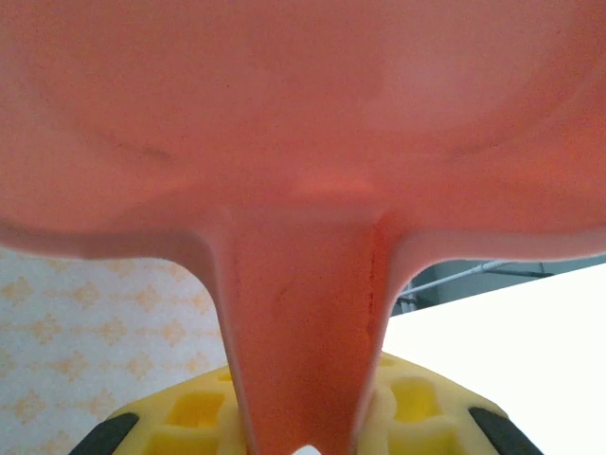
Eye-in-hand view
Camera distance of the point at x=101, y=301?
783 mm.
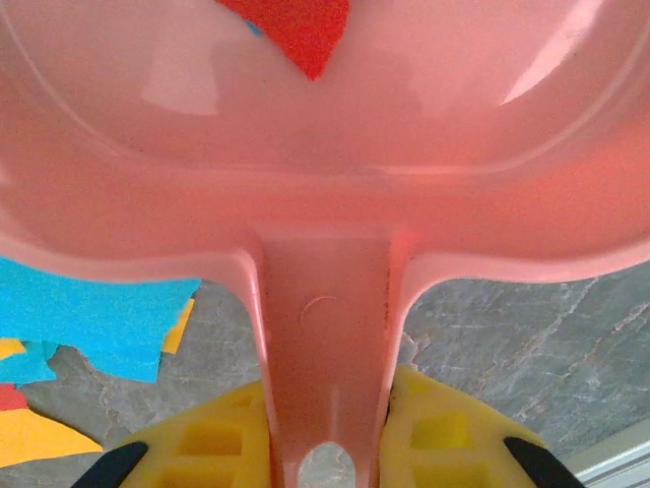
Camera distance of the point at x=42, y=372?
135 mm.
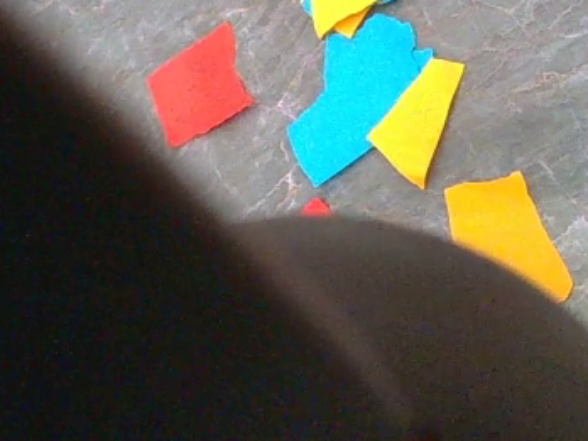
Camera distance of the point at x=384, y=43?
344 mm.
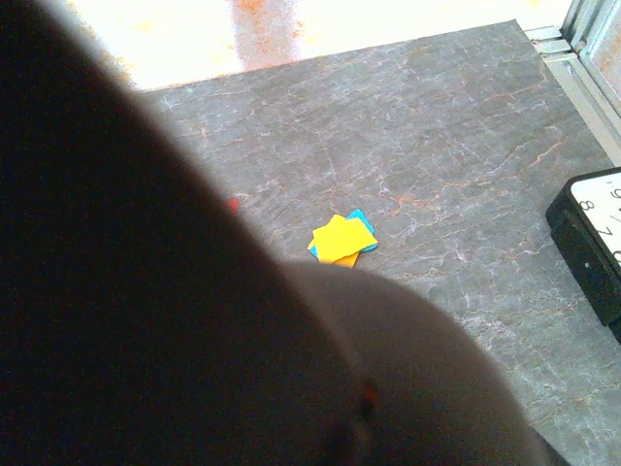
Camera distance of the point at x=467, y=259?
338 mm.
